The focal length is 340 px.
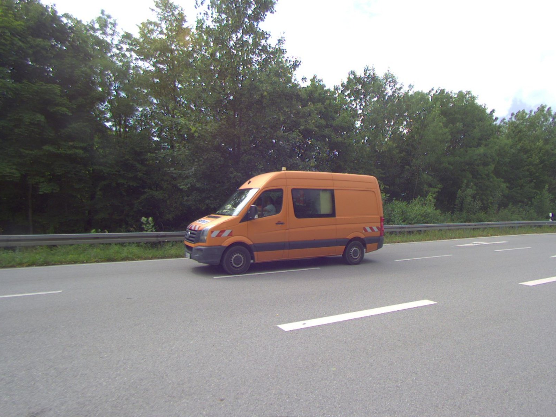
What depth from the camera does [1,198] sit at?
649 inches

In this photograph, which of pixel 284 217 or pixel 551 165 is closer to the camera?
pixel 284 217

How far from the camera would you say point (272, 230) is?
29.1 ft

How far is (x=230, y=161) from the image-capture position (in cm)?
1451

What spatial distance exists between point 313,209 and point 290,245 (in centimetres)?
115

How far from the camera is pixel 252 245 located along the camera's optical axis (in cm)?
858

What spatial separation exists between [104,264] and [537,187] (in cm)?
3996

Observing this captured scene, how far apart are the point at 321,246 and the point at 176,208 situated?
12.3 meters

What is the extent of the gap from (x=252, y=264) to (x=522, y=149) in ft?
128

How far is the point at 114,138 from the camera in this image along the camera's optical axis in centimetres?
1975

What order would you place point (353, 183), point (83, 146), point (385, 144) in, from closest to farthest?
point (353, 183)
point (83, 146)
point (385, 144)

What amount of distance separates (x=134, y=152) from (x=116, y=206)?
2989 mm

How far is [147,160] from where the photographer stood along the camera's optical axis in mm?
21014

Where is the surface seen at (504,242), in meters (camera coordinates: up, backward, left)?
(-1.53, -16.11, -10.82)

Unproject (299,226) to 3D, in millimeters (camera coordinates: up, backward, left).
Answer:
(-459, -9083, -584)

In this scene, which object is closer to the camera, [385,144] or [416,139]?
[385,144]

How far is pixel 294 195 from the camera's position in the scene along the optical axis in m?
9.17

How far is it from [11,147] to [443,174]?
30.9 meters

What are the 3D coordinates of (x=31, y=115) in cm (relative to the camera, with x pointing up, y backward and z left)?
(360, -1397, 989)

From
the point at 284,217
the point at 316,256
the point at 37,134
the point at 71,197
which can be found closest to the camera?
the point at 284,217

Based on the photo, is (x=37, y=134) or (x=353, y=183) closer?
(x=353, y=183)

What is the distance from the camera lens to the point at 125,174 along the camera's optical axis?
18378 millimetres

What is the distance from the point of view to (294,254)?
29.8ft
